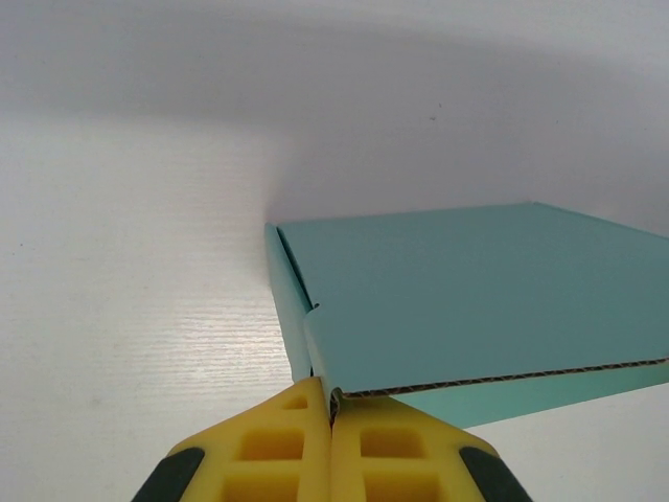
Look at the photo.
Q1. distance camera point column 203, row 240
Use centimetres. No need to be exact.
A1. 19

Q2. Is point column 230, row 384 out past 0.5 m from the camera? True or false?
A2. false

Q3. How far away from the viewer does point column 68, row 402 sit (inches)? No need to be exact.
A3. 8

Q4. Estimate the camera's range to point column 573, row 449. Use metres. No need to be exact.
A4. 0.30

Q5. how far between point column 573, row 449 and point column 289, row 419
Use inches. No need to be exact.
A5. 12

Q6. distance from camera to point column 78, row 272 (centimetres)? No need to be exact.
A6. 18

